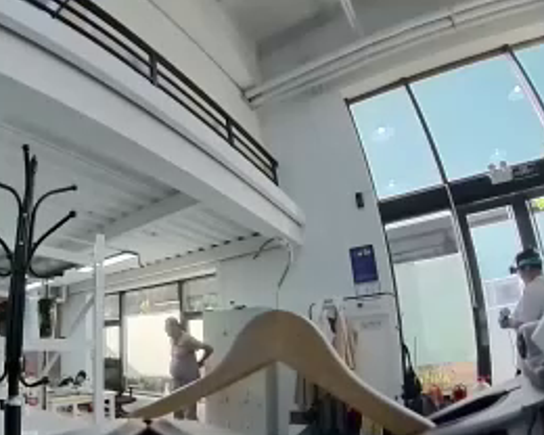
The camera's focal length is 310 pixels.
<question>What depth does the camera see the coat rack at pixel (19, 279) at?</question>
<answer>0.65 m</answer>
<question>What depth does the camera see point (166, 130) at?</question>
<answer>2.09 m</answer>
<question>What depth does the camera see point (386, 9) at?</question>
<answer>4.35 m</answer>
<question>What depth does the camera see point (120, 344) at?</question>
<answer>4.93 m</answer>
